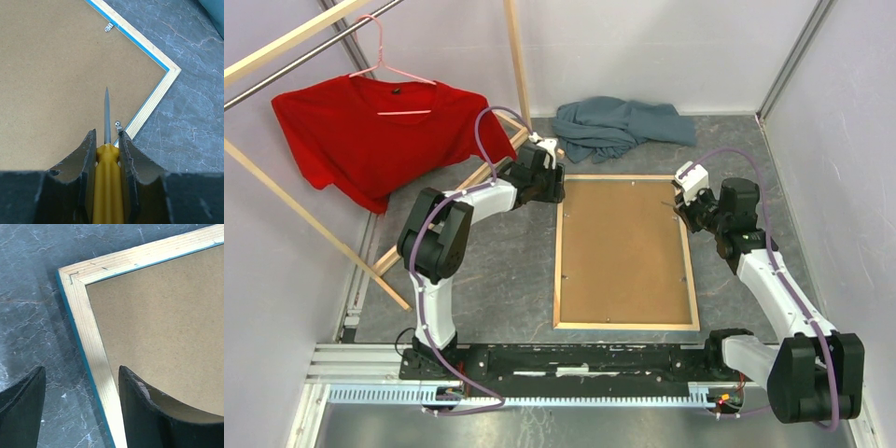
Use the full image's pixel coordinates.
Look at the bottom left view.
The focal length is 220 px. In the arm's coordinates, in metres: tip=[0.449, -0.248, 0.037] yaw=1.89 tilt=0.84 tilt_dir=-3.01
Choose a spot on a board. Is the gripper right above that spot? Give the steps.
Board: at (194, 324)
Spot straight below the gripper: (75, 366)
Offset right in the picture ≈ 0.098 m
Offset up in the picture ≈ 0.033 m
Picture right, in the arm's axes = (cos(yaw), sin(yaw)) = (cos(1.89), sin(1.89)) = (-0.314, 0.949)
Picture up, in the arm's axes = (-sin(yaw), cos(yaw)) = (-0.949, -0.314)
Move = offset right × picture right + offset up × picture up = 0.098 × (-0.314, 0.949) + 0.033 × (-0.949, -0.314) = (-0.062, 0.083) m
New position = tip + move = (0.449, -0.248) + (-0.062, 0.083) = (0.387, -0.165) m
Distance to move = √((-0.062)² + 0.083²) = 0.104 m
Lined up (within 0.02 m)? 0.104 ≥ 0.02, so no
